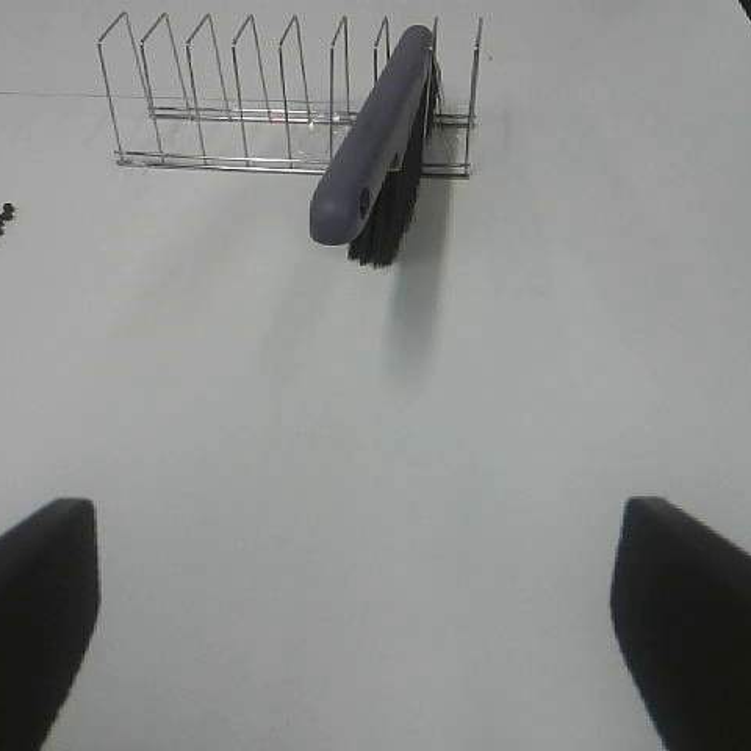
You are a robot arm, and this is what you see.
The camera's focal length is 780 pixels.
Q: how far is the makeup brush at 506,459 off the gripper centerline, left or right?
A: The camera can't see the makeup brush from here.
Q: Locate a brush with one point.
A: 380,132
